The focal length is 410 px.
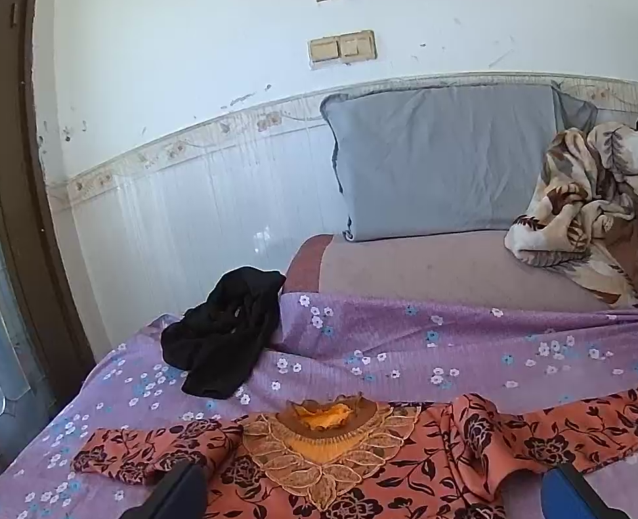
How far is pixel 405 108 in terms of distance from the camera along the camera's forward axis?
0.89 m

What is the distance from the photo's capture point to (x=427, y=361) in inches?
27.33

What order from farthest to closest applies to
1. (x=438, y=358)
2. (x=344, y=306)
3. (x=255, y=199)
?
(x=255, y=199), (x=344, y=306), (x=438, y=358)

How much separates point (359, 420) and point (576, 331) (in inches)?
18.13

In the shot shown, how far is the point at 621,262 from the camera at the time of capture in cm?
66.1

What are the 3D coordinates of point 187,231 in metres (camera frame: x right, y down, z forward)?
(-0.393, -0.094, 1.168)

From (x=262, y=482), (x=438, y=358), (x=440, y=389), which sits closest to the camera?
(x=262, y=482)

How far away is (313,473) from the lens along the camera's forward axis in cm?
46.3

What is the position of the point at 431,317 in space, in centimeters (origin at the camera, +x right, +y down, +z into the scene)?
(21.5, 10.9, 74.5)

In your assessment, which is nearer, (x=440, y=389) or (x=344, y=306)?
(x=440, y=389)

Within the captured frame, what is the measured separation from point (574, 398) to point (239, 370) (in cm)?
61.0

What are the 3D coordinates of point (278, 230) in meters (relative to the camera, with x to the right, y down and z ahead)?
(-0.111, -0.082, 1.108)

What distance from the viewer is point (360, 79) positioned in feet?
3.22

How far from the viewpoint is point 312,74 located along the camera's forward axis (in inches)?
39.38

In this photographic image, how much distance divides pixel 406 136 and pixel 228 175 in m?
0.50

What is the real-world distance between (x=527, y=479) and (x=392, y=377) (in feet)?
1.07

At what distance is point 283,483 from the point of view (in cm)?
45.3

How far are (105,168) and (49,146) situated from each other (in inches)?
10.38

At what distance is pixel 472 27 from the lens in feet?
2.92

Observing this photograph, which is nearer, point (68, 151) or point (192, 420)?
point (192, 420)

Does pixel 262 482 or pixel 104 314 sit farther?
pixel 104 314

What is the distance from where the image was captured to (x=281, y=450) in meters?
0.52

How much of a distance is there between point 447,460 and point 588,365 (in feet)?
1.16
